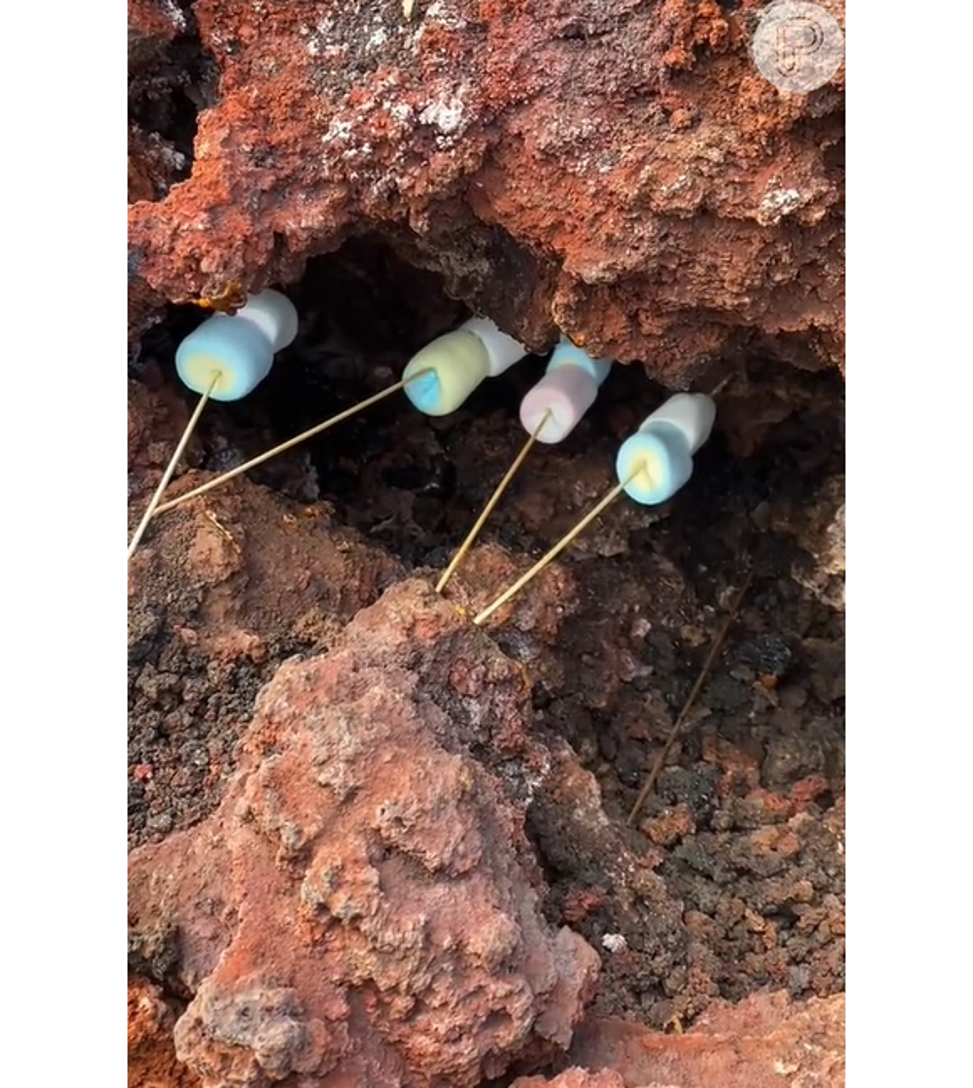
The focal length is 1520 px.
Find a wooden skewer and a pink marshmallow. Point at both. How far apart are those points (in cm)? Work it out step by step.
Wooden skewer: pixel (490, 505), depth ≈ 59.8 cm
Pink marshmallow: pixel (559, 403), depth ≈ 62.2 cm
Difference in the image plane ≈ 5.1 cm
Depth difference = 62.2 - 59.8 = 2.4 cm
Total distance = √(difference in the image plane² + depth difference²) = √(5.1² + 2.4²) = 5.6 cm
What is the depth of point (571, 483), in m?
0.67
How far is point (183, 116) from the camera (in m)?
0.59
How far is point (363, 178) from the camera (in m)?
0.54
